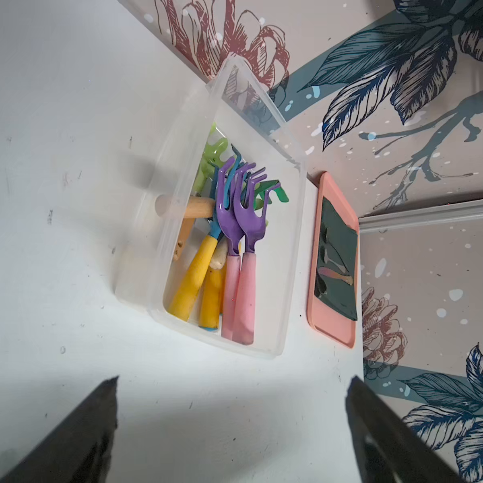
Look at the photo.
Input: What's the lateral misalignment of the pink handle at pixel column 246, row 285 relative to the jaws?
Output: 1.7 cm to the right
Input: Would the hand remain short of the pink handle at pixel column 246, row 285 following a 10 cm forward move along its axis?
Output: yes
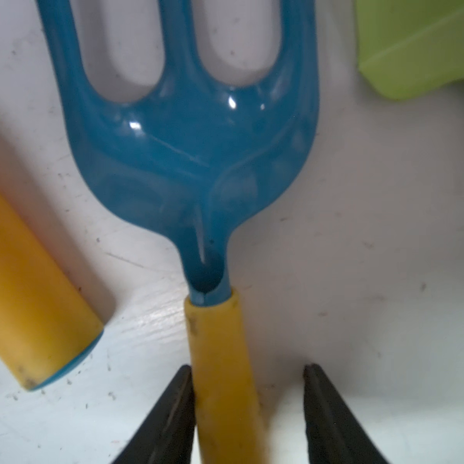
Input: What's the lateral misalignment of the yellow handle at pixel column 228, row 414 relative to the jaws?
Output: 0.5 cm to the left
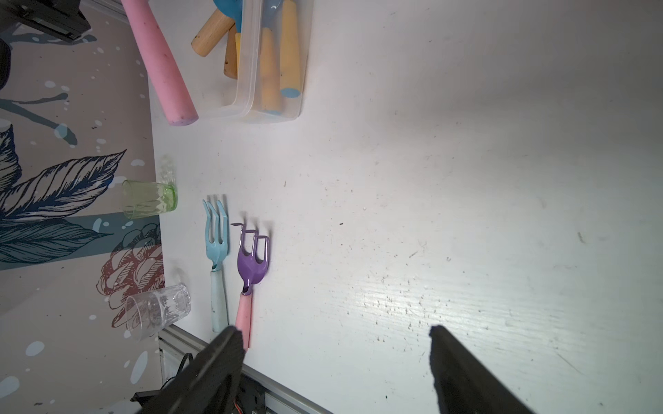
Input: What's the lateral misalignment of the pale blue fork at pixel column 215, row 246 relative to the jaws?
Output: 21.0 cm to the left
